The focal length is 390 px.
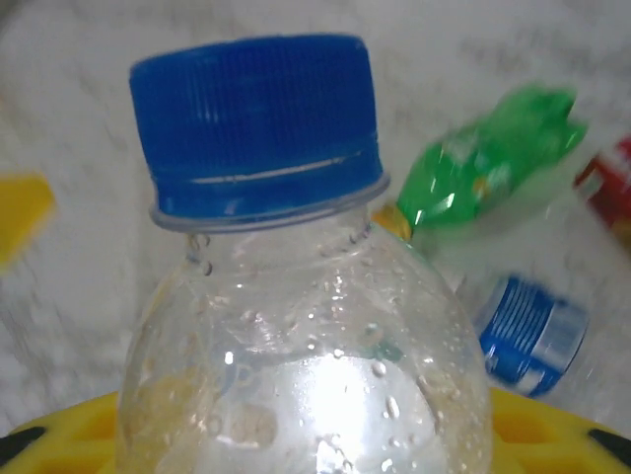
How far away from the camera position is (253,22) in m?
0.42

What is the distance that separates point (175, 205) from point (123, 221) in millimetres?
334

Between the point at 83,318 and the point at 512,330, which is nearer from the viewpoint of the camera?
the point at 512,330

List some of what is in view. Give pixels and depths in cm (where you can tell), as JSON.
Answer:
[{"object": "blue cap", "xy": [258, 123], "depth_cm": 6.1}, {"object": "clear plastic bottle", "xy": [296, 336]}]

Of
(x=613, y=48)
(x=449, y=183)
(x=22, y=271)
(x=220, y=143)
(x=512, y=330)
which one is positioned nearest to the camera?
(x=220, y=143)

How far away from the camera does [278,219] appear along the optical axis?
0.06m

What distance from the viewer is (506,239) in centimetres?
29.2

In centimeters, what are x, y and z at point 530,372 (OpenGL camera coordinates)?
(11.7, -7.2, -20.9)

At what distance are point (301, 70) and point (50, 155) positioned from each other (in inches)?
17.57

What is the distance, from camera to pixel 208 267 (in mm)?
70

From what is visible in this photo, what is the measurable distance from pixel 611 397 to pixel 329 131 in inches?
11.23

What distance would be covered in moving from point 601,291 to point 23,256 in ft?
1.60

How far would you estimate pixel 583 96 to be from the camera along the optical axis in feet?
1.05

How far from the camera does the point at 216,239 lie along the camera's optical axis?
69 millimetres

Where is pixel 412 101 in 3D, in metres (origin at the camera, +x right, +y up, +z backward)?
(0.088, 0.125, -0.349)

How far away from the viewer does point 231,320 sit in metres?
0.07

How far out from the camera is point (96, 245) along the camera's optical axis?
35.7cm

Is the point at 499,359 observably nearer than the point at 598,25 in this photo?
Yes
